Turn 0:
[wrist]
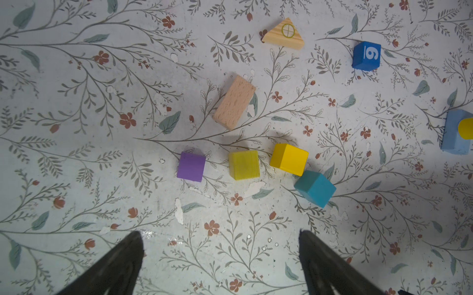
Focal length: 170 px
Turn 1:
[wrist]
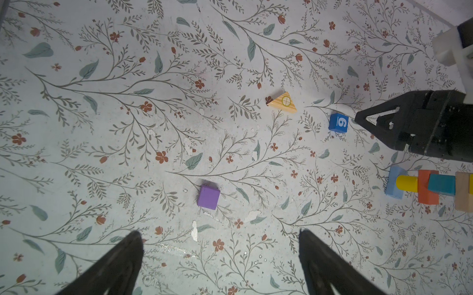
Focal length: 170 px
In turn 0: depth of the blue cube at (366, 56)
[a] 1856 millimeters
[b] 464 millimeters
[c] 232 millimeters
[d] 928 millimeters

[c] 232 millimeters

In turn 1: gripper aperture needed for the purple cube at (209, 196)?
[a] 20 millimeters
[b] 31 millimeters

[b] 31 millimeters

